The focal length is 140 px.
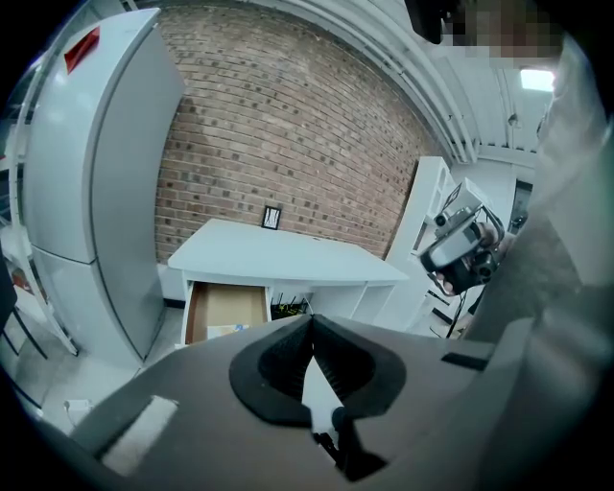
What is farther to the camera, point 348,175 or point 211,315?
point 348,175

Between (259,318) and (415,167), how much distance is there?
2115mm

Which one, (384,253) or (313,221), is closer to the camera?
(313,221)

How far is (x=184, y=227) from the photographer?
0.767m

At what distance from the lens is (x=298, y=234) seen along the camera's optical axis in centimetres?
109.3

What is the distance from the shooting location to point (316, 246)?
91.6 cm

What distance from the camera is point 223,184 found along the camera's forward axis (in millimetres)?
783

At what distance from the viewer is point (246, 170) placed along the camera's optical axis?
2.647ft

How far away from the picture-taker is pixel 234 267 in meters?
0.428

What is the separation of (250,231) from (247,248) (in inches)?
10.65

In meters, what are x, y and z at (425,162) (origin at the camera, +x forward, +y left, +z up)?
(1.236, -1.288, 0.920)

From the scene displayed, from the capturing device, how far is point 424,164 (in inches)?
49.11

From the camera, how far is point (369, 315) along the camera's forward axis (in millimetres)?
1048

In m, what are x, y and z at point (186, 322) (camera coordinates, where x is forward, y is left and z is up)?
(0.347, 0.398, -0.252)

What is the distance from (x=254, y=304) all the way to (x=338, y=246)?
721mm

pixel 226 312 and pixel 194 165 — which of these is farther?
pixel 194 165

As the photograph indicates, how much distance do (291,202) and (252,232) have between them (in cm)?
36.3

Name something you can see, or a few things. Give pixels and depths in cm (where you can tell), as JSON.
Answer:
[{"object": "tall grey cabinet", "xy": [105, 173]}, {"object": "white tabletop", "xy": [287, 256], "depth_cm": 63.7}]
